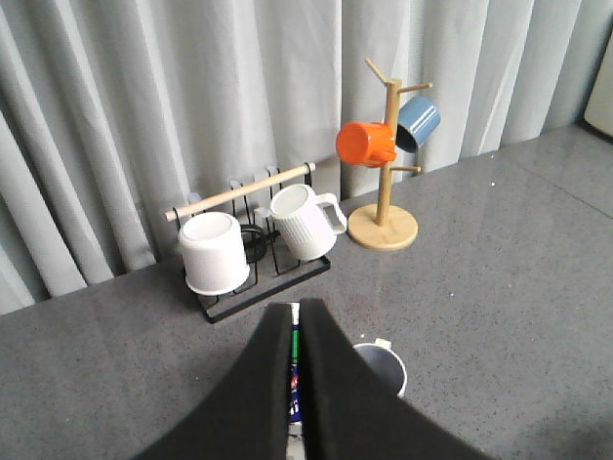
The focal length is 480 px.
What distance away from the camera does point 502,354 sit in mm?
676

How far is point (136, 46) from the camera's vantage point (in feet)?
2.10

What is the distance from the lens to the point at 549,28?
3.071ft

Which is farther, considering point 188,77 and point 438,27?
point 438,27

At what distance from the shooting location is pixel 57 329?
74.8 centimetres

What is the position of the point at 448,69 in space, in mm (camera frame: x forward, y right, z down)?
(915, 274, -309)

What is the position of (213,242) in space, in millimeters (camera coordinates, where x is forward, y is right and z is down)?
(650, -126, 17)

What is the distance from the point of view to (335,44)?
0.76 m

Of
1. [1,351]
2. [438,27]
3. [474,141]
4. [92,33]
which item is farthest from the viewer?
[474,141]

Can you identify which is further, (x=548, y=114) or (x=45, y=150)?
(x=548, y=114)

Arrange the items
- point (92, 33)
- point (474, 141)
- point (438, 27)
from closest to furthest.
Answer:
point (92, 33) < point (438, 27) < point (474, 141)

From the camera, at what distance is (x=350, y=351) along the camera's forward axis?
89 mm

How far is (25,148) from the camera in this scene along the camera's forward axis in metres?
0.67

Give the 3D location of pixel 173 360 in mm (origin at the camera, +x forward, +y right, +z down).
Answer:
(700, -191, 187)

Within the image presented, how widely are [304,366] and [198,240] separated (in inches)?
22.61

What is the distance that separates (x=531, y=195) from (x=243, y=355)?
0.97 meters

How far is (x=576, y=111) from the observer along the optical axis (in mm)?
1128

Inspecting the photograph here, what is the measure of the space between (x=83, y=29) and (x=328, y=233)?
1.454 ft

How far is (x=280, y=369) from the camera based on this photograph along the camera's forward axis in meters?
0.08

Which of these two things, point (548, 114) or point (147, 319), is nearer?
point (147, 319)

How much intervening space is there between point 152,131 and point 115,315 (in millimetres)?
296

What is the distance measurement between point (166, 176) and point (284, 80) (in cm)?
24.8

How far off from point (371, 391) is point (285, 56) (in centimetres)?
73.7
